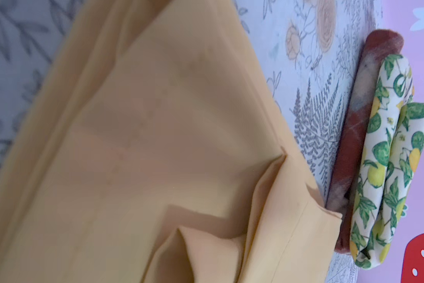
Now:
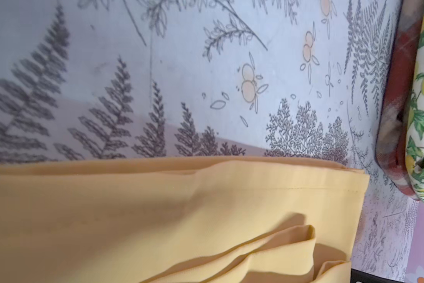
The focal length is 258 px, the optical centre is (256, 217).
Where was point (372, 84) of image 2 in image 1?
[320, 166]
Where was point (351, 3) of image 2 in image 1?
[299, 96]
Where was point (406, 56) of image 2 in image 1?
[355, 138]
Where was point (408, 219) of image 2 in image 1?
[352, 268]
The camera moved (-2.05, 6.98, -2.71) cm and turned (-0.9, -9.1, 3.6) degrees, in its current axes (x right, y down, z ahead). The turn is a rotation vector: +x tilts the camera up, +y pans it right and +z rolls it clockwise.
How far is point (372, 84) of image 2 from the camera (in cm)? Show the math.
Match in image 1: (320, 166)
Lens distortion: small, but non-square pixels can throw off triangulation
Depth ≈ 25.6 cm
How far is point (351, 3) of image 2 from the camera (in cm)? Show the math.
Match in image 1: (299, 96)
Lens distortion: small, but non-square pixels can throw off triangulation
Depth ≈ 19.7 cm
